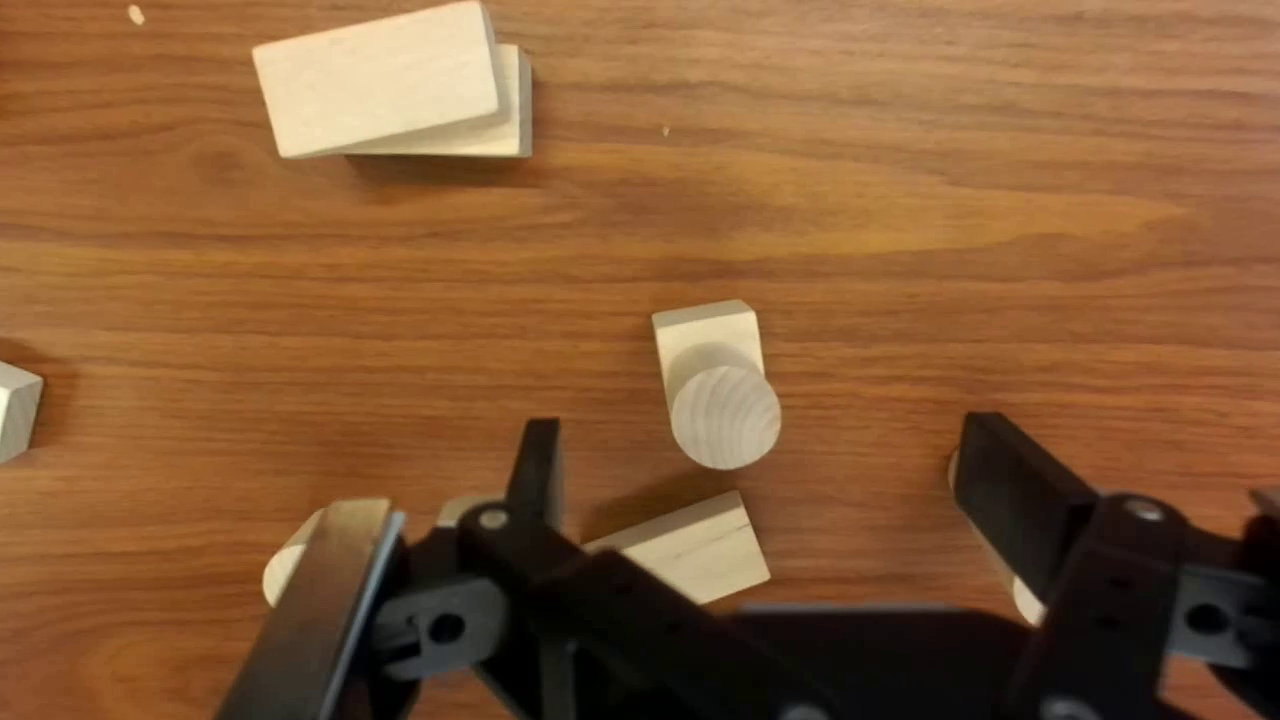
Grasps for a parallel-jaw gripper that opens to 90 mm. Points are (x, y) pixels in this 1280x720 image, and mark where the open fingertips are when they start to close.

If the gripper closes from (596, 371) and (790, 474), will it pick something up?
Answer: Yes

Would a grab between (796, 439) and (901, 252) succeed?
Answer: No

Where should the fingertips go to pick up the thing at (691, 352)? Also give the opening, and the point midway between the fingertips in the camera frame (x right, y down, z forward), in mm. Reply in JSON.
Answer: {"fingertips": [[631, 383], [797, 371]], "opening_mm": 50, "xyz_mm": [22, 4, 221]}

